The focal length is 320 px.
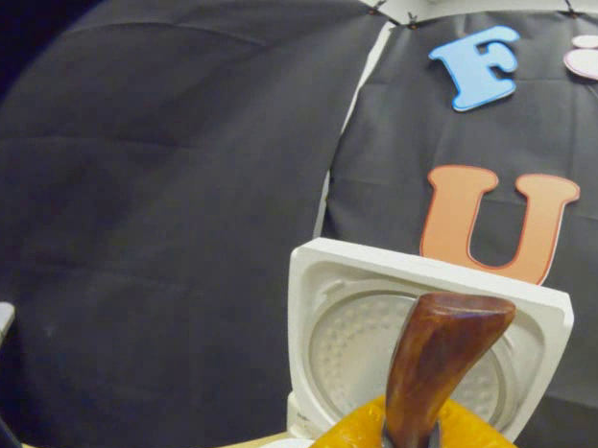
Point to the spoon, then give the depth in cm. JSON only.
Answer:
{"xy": [435, 364], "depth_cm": 7.2}

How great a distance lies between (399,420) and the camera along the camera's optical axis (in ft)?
0.256

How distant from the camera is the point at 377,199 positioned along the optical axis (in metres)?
0.686

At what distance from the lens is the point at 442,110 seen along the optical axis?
0.652 m

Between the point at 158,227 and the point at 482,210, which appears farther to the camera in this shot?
the point at 158,227

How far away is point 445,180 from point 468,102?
24.5cm

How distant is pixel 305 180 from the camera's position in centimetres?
78.3

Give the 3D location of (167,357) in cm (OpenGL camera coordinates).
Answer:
(-39.0, -36.7, -71.0)

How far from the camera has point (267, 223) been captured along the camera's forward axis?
74.3 centimetres

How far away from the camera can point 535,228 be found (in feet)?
1.392

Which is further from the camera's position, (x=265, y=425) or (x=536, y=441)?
(x=265, y=425)

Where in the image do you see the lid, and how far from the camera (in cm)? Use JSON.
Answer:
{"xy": [346, 307], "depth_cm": 22.9}

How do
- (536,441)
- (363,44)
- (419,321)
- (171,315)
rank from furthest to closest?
1. (363,44)
2. (171,315)
3. (536,441)
4. (419,321)

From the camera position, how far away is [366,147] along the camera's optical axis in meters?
0.740

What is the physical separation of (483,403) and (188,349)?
2.528 ft

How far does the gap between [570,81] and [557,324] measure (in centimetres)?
68.8

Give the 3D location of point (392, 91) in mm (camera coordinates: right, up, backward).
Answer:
(218, 426, -757)

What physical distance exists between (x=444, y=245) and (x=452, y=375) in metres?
0.531

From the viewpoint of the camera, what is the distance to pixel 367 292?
0.709 ft
